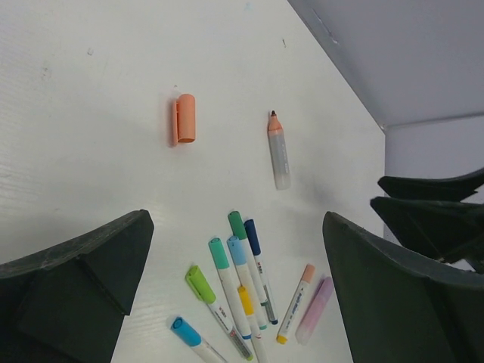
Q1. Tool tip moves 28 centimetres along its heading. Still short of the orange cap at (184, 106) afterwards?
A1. No.

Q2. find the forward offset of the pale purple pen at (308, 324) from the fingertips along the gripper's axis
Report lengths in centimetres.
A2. The pale purple pen at (308, 324): 3.1 centimetres.

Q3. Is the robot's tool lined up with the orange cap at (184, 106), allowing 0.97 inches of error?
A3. No.

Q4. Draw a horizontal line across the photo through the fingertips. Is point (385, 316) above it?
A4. No.

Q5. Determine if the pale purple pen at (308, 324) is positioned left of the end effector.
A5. No.

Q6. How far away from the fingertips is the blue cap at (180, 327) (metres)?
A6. It's 0.156 metres.

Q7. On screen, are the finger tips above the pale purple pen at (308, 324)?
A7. Yes.

